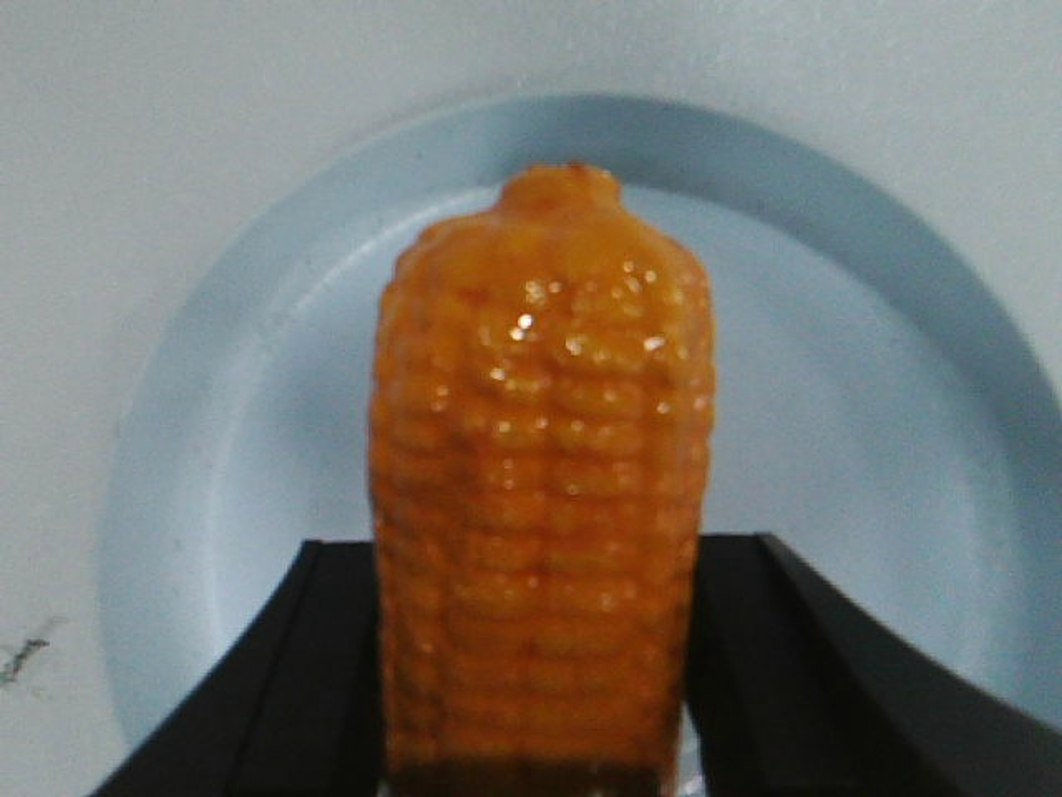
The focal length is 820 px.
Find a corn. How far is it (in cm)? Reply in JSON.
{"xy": [543, 394], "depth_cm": 8.4}
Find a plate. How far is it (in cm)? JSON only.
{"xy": [890, 432], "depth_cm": 16.0}
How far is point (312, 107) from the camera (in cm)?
17.5
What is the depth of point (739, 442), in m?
0.164
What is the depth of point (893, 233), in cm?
15.9
